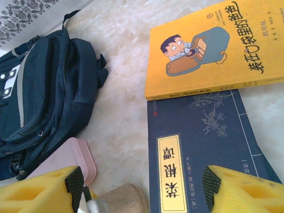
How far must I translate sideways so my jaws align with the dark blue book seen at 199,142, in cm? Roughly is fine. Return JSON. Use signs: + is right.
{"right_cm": 7}

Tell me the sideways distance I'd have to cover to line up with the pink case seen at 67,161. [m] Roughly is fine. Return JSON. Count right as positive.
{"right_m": -0.13}

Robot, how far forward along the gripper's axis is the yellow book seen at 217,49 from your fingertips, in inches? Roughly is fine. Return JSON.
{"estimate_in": 7}

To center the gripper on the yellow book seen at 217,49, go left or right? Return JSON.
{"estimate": "right"}

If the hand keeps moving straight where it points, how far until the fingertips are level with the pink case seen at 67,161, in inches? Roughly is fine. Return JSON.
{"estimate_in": 7}

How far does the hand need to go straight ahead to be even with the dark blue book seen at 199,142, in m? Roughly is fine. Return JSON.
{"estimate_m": 0.11}

